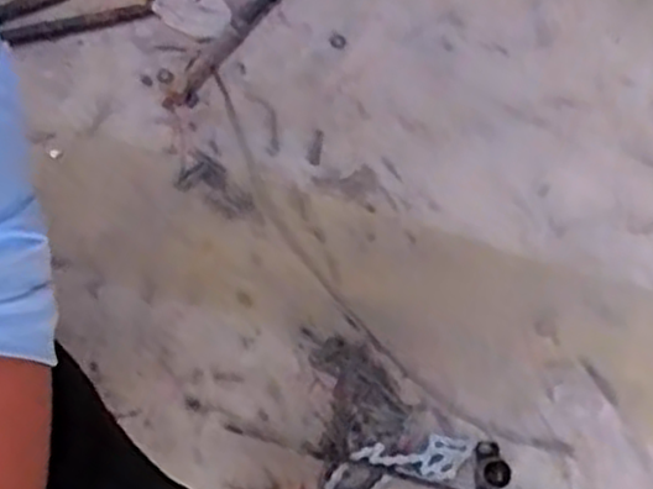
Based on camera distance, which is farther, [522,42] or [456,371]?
[522,42]

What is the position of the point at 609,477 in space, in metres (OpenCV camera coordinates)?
(0.275, 0.227, 0.901)

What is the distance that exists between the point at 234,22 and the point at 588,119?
406mm

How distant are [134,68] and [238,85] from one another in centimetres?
11.6

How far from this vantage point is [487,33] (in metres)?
1.019

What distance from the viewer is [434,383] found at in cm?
91.6

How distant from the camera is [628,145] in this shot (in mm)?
997

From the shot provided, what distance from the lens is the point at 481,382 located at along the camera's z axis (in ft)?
3.017

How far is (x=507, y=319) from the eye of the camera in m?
0.937

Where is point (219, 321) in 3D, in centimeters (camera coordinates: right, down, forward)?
(-11.0, 8.0, 92.6)

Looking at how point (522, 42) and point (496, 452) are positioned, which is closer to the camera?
point (496, 452)

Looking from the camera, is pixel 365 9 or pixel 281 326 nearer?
pixel 281 326

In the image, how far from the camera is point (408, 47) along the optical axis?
3.327ft

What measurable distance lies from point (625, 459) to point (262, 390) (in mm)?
362

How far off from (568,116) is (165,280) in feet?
1.563

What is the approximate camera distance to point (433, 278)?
37.28 inches

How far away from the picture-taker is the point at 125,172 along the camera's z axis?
937mm

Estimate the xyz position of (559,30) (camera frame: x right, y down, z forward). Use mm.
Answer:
(265, -244, 1032)

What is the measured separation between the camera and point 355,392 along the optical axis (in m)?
0.909

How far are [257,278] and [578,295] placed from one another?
33.3 centimetres

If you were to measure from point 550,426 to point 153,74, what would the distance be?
559 mm
